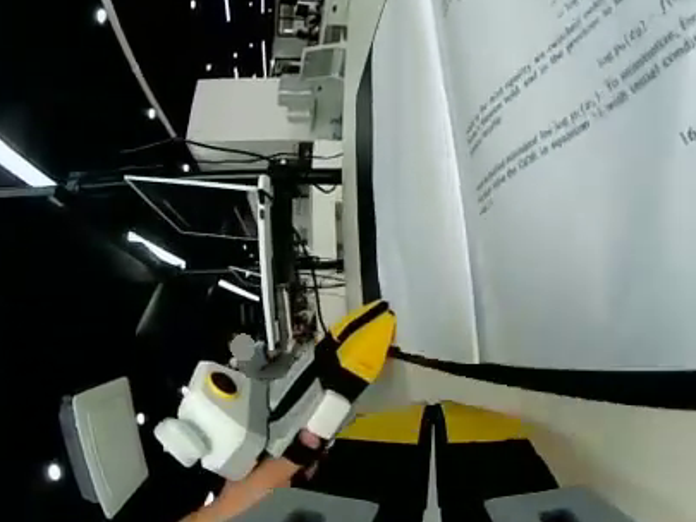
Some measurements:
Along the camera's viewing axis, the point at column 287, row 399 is 0.26 meters out.
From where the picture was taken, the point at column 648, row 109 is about 0.04 meters away.
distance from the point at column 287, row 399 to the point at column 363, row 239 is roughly 0.18 meters
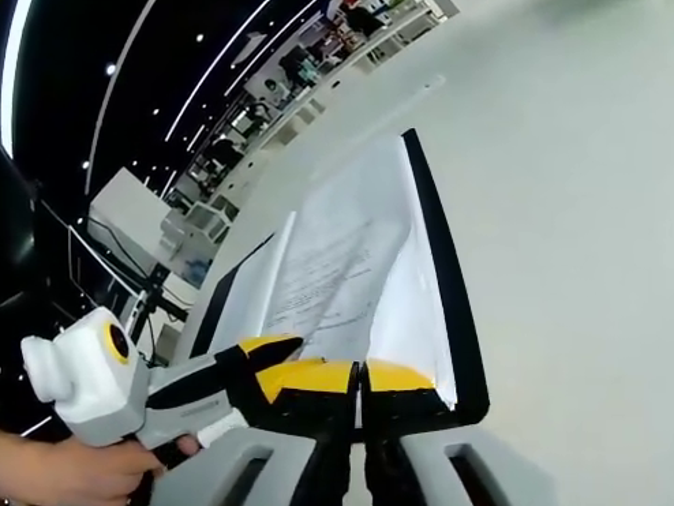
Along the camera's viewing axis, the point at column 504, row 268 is 0.14 meters out.
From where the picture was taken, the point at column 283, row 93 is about 5.34 meters away.
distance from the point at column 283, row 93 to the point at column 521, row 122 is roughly 6.23 meters
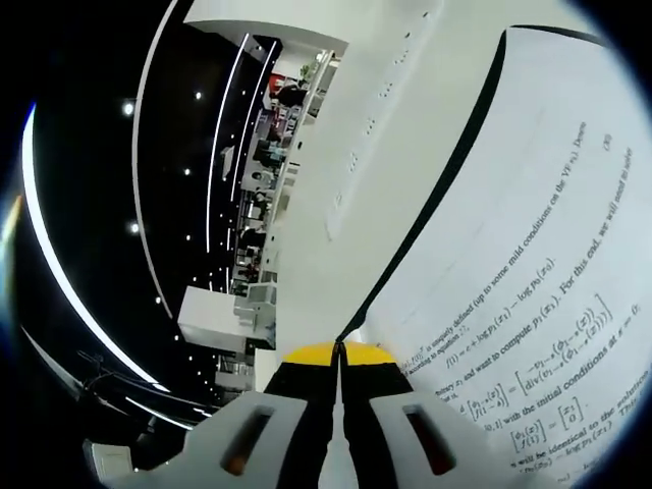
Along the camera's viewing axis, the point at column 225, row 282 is 4.86 meters out.
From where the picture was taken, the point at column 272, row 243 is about 2.49 meters away.
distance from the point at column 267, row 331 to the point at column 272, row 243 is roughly 2.14 meters
